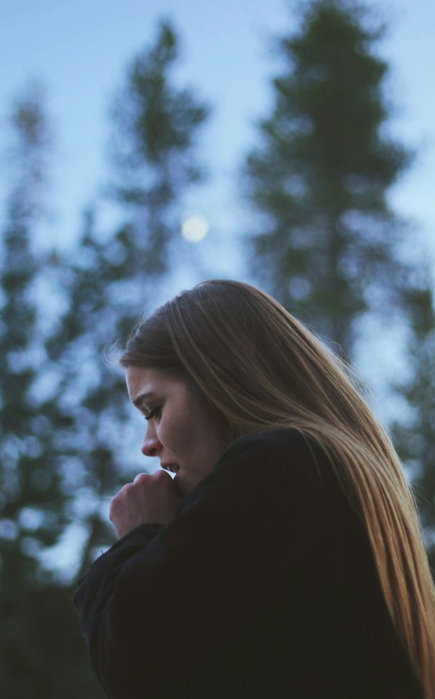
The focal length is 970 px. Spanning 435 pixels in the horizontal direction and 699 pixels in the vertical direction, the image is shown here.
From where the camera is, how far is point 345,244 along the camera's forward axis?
787 inches

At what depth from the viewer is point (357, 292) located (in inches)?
779

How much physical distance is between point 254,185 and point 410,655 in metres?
20.4

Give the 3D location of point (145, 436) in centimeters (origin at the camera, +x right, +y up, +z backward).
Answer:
(-15, -18, -197)

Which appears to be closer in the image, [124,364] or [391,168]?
[124,364]

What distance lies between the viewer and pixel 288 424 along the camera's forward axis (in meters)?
1.67

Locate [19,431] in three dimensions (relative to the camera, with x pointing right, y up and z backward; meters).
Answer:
(-4.17, -1.73, -20.54)

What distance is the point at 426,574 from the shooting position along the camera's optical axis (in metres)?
1.68

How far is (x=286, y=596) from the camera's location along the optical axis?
58.4 inches

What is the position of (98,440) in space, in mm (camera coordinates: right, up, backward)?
(-2534, -1932, -20688)

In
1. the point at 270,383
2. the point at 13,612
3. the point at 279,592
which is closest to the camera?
the point at 279,592

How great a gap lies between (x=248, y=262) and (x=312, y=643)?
20.0 meters

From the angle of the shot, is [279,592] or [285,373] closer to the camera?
[279,592]

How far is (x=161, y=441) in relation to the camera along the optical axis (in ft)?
6.06

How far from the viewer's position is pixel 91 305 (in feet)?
70.5

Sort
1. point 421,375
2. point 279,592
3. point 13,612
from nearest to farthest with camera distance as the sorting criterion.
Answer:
point 279,592, point 13,612, point 421,375

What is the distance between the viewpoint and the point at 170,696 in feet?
4.74

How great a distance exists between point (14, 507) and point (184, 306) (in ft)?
60.3

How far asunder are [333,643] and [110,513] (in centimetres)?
51

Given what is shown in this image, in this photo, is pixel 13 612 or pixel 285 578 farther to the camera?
pixel 13 612

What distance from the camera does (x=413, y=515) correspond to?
1.71 metres

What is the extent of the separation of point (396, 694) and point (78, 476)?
1925 centimetres

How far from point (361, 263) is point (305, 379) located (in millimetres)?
18484
